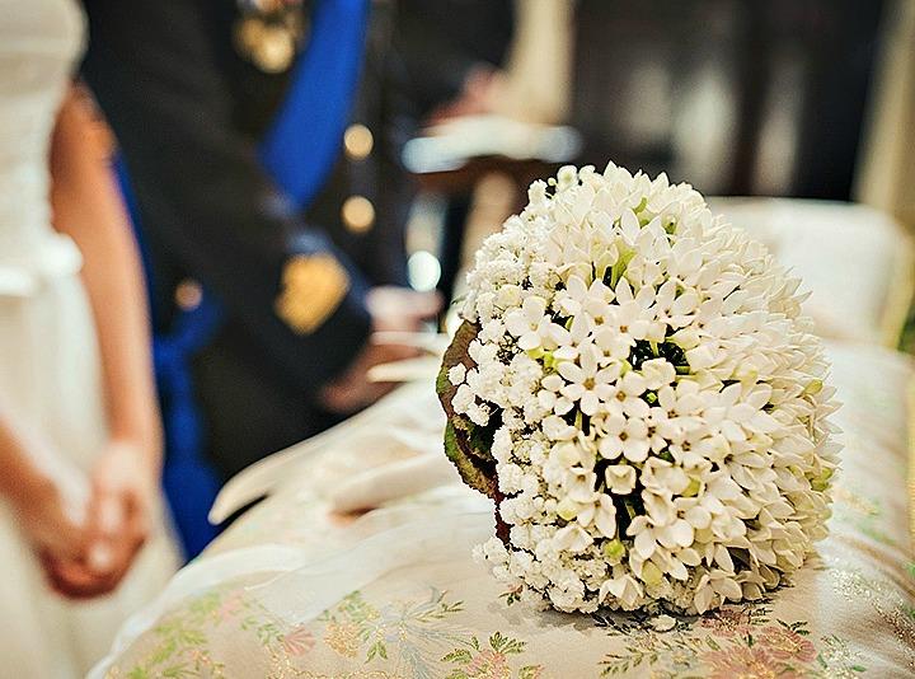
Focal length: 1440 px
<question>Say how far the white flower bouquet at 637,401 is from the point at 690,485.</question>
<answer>About 5.2 cm.</answer>
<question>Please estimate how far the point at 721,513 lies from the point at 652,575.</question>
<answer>About 4.9 cm.</answer>
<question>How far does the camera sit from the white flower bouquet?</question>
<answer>About 74.9 cm.</answer>
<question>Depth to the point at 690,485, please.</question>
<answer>About 74.8 cm.</answer>
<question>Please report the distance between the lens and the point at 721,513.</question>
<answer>About 74.5 cm.</answer>
